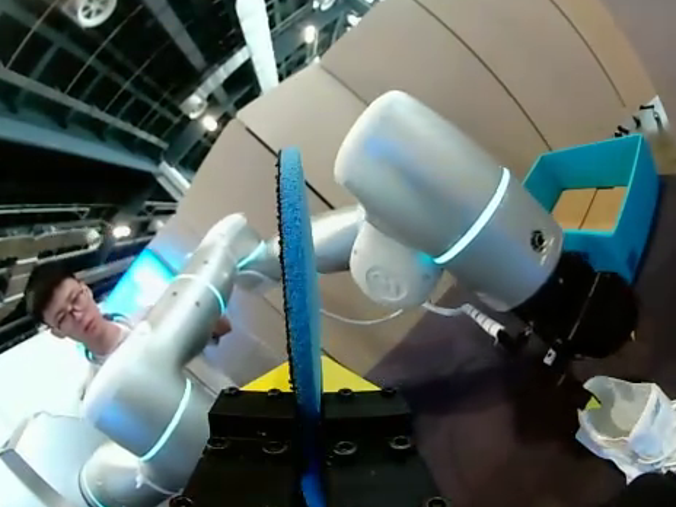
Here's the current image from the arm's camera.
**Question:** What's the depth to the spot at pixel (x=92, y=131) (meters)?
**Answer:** 4.290

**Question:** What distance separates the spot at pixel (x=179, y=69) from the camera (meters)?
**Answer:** 4.946

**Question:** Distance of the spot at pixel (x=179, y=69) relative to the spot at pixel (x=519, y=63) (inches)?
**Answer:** 245.7

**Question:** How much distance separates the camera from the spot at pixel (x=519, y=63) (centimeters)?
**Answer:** 146.8

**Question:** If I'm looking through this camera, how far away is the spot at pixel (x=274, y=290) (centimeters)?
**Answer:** 191.6

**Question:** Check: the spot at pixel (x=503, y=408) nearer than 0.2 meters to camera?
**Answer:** No.

